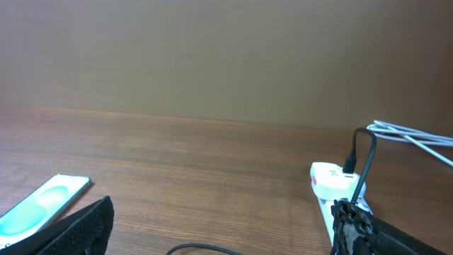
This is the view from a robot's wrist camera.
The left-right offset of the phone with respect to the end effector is 26 centimeters left.
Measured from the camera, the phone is 32 centimeters away.
